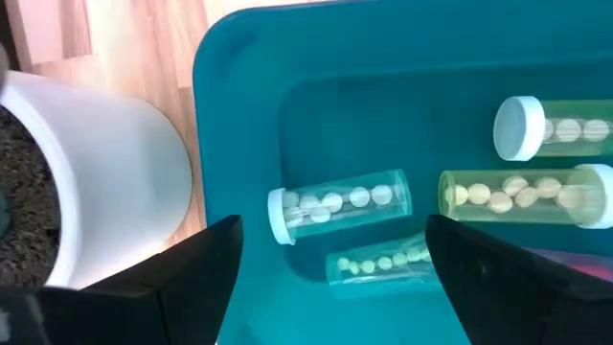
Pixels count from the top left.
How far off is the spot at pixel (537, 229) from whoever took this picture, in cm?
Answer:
around 14.0 cm
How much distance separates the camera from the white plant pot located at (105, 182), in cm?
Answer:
around 11.4 cm
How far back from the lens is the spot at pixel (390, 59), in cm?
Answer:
around 13.2 cm
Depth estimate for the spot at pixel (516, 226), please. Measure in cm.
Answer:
around 14.1 cm
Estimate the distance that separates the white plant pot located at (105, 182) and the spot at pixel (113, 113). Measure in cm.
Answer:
around 3.3 cm
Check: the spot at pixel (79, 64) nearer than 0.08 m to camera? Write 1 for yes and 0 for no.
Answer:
0
